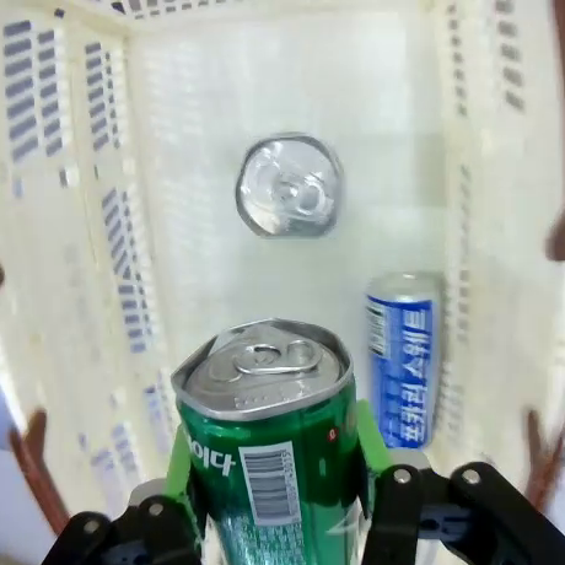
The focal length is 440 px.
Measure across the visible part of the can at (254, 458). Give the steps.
True span ≈ 4.6 cm
Edges: (196, 471), (357, 437)
Span in pixels = sqrt((357 - 196)^2 + (471 - 437)^2) = 165 px
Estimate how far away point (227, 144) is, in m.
0.315
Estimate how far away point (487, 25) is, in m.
0.167
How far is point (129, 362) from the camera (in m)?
0.311
